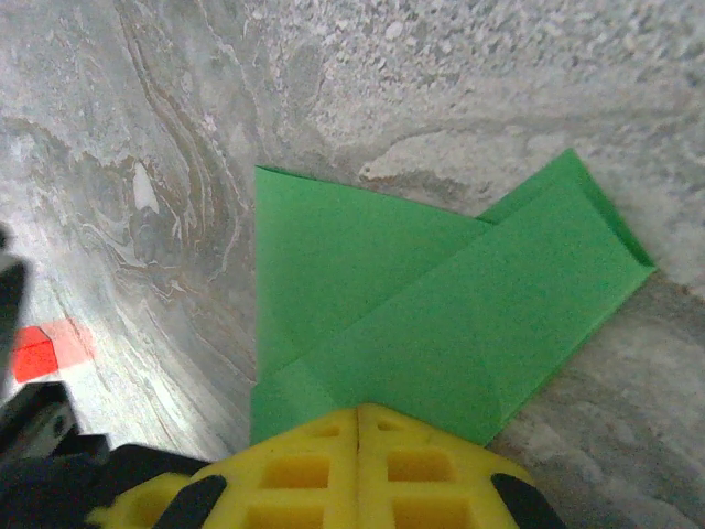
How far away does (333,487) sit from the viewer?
61 millimetres

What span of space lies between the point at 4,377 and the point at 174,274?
7.1cm

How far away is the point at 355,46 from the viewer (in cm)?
7.6

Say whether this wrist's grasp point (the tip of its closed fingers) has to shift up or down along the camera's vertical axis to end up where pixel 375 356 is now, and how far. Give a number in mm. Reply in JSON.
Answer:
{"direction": "up", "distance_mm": 17}

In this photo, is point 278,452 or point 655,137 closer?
point 655,137

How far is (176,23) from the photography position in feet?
0.38

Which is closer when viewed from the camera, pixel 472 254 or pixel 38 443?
pixel 472 254

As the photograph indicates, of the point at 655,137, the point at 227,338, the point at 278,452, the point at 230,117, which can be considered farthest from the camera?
the point at 227,338

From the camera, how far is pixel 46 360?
1.213 ft

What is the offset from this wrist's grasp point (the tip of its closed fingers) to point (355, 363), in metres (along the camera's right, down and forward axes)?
(-0.001, -0.014, -0.001)

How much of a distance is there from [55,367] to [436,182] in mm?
425

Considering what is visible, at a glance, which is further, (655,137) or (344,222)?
(344,222)

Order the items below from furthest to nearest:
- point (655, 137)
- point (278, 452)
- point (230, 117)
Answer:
point (230, 117) > point (278, 452) > point (655, 137)

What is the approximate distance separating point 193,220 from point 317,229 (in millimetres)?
60

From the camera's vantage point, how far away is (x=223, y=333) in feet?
0.45

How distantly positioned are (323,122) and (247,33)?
0.03 meters

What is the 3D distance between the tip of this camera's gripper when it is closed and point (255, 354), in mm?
44

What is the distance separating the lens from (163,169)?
14.1 cm

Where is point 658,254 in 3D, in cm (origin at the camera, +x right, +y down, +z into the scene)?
(3.6, -0.1, 5.1)

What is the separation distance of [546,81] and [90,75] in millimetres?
181

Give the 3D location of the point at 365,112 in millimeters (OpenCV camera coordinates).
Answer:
(2, -27, 77)

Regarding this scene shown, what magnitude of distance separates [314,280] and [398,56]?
0.05 metres

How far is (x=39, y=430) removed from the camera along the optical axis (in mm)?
118

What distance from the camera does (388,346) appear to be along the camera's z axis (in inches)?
3.31

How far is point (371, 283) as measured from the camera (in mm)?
85

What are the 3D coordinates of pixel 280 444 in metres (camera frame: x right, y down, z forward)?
(-0.013, 0.031, 0.074)

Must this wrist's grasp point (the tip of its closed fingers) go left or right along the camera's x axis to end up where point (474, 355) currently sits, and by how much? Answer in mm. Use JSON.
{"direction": "right", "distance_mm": 19}
